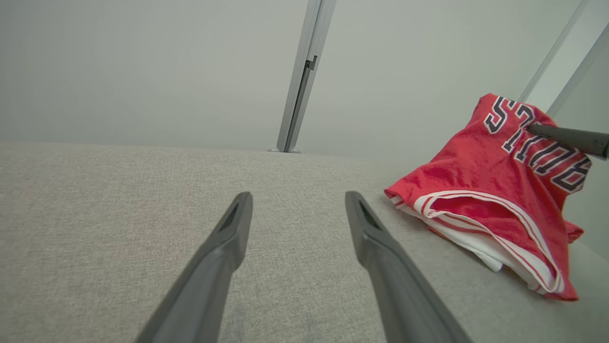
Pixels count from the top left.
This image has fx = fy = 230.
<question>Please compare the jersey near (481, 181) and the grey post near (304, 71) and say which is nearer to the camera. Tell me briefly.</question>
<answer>The nearer one is the jersey.</answer>
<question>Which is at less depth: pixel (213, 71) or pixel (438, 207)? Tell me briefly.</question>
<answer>Pixel (438, 207) is closer.</answer>
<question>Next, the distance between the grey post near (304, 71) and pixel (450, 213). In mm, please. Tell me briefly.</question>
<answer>Roughly 517 millimeters in a straight line.</answer>
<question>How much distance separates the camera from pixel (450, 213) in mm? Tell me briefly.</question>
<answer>Depth: 257 millimeters.</answer>
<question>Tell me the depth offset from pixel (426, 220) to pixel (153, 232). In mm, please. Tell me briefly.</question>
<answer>Looks like -96 millimeters.</answer>
